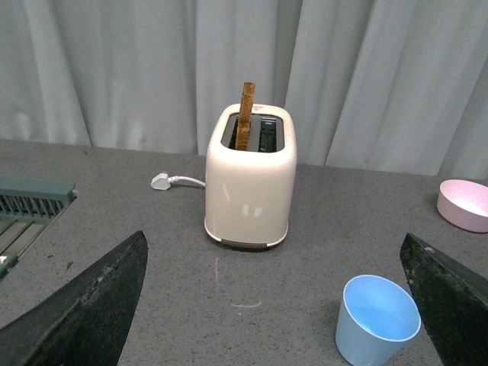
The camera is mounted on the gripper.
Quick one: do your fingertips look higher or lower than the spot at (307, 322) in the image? Higher.
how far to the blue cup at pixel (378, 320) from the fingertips 0.336 m.
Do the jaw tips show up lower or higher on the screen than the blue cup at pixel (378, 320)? Higher.
